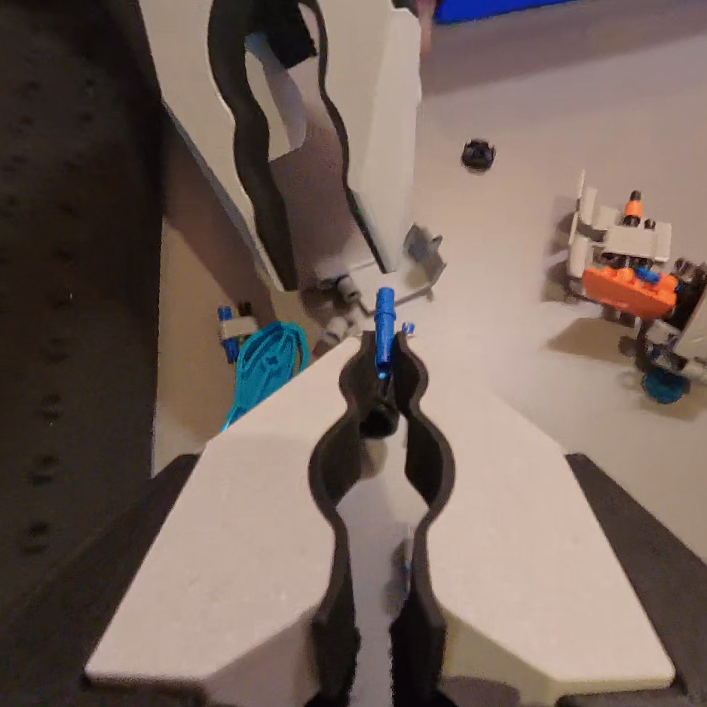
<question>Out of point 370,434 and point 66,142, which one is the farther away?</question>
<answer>Point 66,142</answer>
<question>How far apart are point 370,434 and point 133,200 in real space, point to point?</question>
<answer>136 mm</answer>
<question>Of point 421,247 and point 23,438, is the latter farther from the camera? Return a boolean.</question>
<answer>False</answer>
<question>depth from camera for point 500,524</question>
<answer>80 mm</answer>
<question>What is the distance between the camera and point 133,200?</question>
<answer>256 mm</answer>
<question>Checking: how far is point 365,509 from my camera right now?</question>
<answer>215 mm</answer>
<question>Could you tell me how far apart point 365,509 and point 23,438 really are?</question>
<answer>115 mm</answer>
